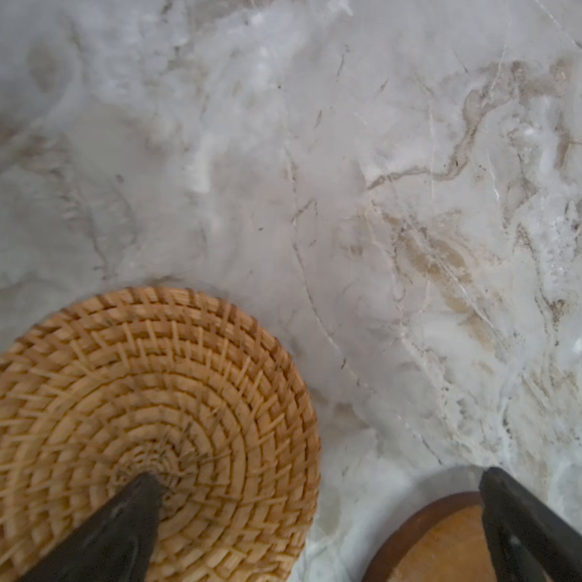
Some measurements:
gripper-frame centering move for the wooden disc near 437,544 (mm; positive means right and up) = (43, -33)
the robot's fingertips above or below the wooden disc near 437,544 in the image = above
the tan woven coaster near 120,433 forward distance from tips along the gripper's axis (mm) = 11
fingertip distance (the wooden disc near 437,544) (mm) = 55
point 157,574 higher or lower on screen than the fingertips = lower
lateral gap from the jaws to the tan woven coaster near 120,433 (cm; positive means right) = -5.8
